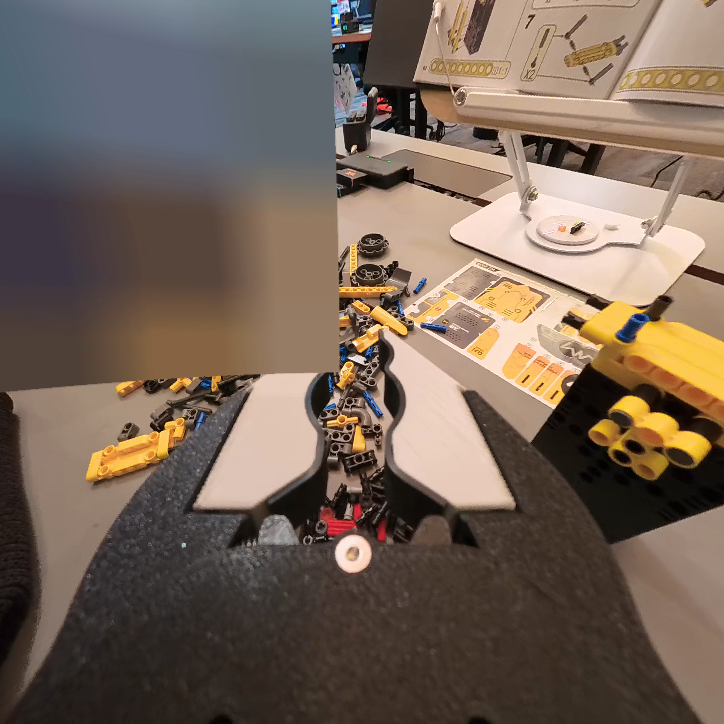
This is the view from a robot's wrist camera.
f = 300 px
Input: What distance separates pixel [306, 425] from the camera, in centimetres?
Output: Maybe 8.3 cm.
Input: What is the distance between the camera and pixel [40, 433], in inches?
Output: Depth: 10.0 in.
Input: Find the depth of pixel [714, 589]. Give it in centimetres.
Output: Around 15.0 cm.
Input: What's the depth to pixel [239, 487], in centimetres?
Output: Approximately 6.7 cm.
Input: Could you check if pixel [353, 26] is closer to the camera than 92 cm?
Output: No
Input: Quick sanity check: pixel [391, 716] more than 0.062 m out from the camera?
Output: No
